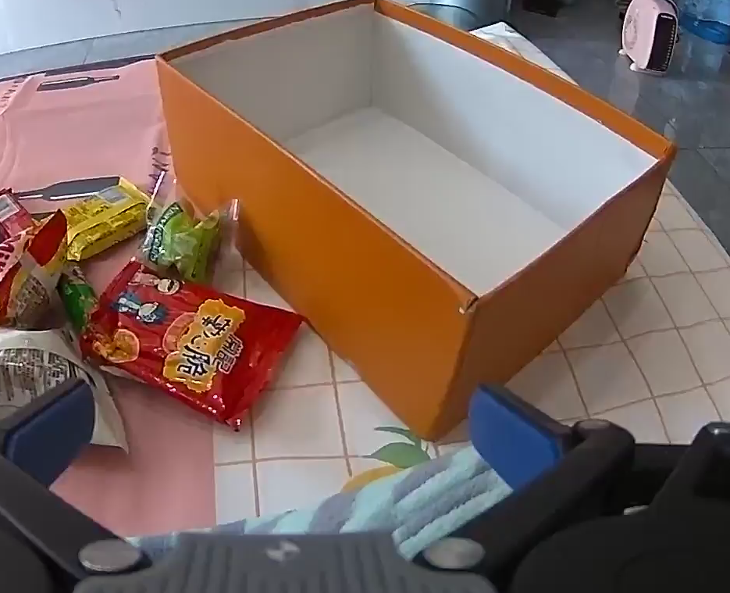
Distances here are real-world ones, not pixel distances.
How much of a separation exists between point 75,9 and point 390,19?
1531 mm

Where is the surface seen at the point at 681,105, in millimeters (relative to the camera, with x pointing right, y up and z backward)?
(959, 533, -1489)

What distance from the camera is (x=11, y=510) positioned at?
0.200ft

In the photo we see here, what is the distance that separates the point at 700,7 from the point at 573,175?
2173 mm

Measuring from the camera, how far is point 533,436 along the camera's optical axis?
105mm

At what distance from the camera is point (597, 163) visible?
394mm

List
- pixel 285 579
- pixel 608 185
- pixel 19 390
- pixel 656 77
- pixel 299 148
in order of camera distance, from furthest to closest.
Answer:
pixel 656 77 → pixel 299 148 → pixel 608 185 → pixel 19 390 → pixel 285 579

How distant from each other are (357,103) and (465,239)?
7.62 inches

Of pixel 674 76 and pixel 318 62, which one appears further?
pixel 674 76

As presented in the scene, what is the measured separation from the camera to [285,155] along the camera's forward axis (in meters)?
0.294

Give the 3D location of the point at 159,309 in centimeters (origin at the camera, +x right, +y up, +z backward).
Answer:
(-12.4, -0.9, -34.0)

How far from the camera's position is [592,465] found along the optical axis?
82mm

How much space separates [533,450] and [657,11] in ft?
5.974

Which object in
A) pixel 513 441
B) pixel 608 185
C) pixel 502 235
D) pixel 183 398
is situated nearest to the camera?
pixel 513 441

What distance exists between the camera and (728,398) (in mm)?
351

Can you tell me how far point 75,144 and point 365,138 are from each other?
0.275 metres

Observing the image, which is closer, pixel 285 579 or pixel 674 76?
pixel 285 579

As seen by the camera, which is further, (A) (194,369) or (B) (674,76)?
(B) (674,76)

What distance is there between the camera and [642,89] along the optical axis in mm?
1528

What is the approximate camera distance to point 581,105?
38.2cm

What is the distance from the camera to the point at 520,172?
0.458m

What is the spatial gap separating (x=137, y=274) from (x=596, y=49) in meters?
1.797

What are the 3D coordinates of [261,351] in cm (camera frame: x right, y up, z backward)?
(-6.1, -3.3, -34.4)
